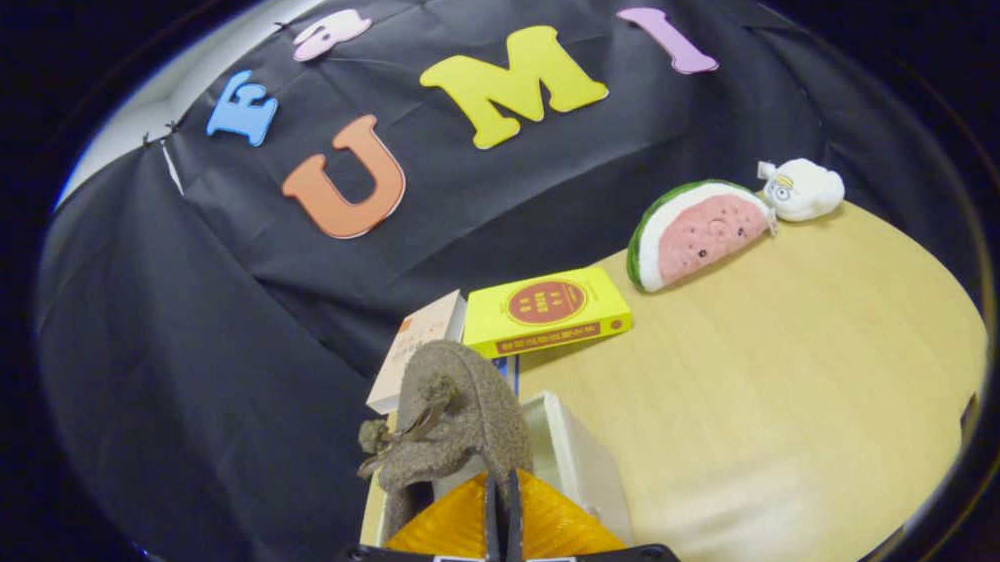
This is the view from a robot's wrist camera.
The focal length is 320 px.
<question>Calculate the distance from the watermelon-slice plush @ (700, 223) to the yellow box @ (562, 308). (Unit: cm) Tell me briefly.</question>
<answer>About 28.7 centimetres.</answer>
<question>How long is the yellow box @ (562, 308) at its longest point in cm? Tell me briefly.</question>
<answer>Somewhere around 25.8 centimetres.</answer>
